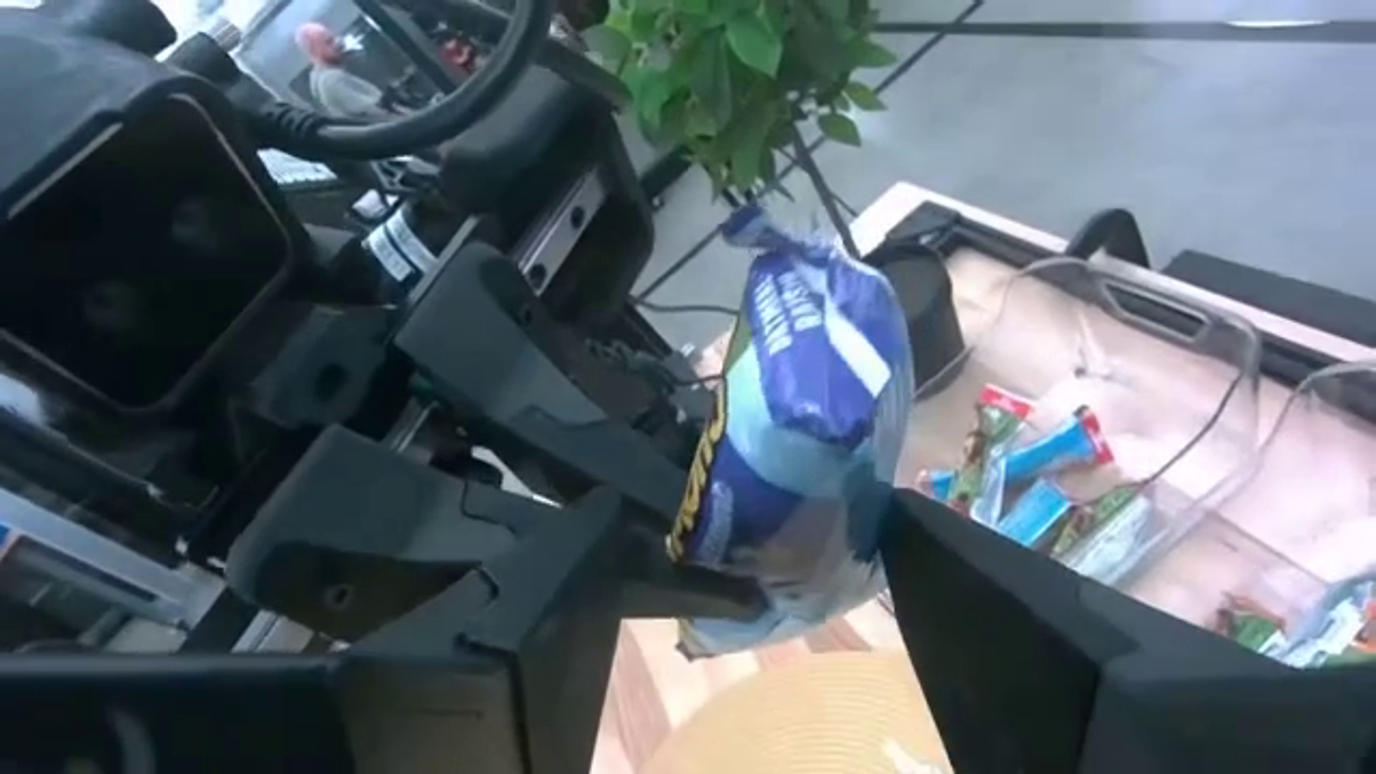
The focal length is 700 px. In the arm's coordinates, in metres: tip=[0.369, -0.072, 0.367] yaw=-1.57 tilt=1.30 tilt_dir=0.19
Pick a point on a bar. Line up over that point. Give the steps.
Bar: pixel (807, 420)
Going straight down, the gripper lands at: (758, 512)
Error right in the picture ≈ 0.019 m
Error up in the picture ≈ -0.010 m (as if seen from straight overhead; perspective puts the point's pixel above the landing spot)
Picture right, in the arm's axes = (cos(yaw), sin(yaw)) = (cos(-1.57), sin(-1.57)) = (0.001, -1.000)
Picture up, in the arm's axes = (-sin(yaw), cos(yaw)) = (1.000, 0.001)
Move = error right × picture right + error up × picture up = 0.019 × (0.001, -1.000) + (-0.010) × (1.000, 0.001) = (-0.010, -0.019) m
Target = tip + move = (0.369, -0.072) + (-0.010, -0.019) = (0.359, -0.091) m
Length of the move = √((-0.010)² + (-0.019)²) = 0.021 m
Lined up before the move (within 0.02 m)? 0.021 ≥ 0.02, so no
